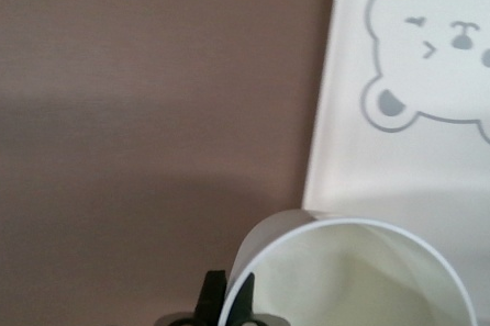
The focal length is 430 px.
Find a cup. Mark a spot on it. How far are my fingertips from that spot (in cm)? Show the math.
Where the fingertips would meet: pixel (228, 311), depth ≈ 16.4 cm
Cup: pixel (357, 277), depth ≈ 18.8 cm
Forward = object depth − fingertip depth = 18.8 − 16.4 = 2.4 cm
Right of the fingertips ≈ 5.6 cm
Down from the fingertips ≈ -0.6 cm
Straight-line distance = √(forward² + right² + down²) = √(2.4² + 5.6² + (-0.6)²) = 6.1 cm
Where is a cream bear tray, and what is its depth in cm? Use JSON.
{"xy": [460, 121], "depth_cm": 22.0}
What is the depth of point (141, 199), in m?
0.239
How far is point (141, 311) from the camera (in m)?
0.246
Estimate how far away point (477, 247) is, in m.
0.225
